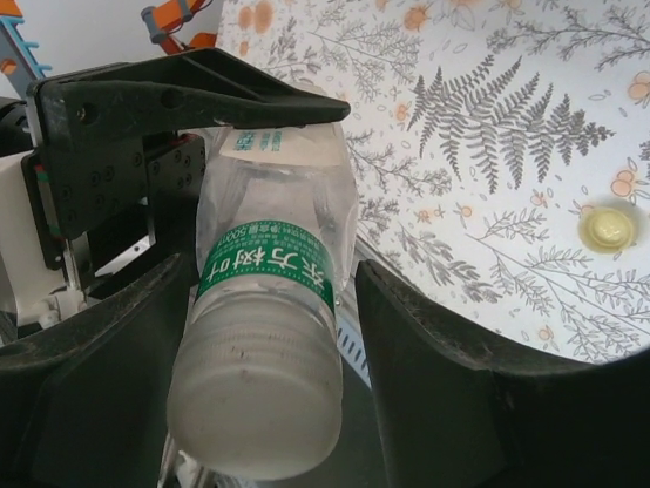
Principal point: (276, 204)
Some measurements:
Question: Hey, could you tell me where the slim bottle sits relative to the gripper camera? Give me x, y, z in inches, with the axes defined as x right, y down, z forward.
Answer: (-0.2, 1.5, 3.7)

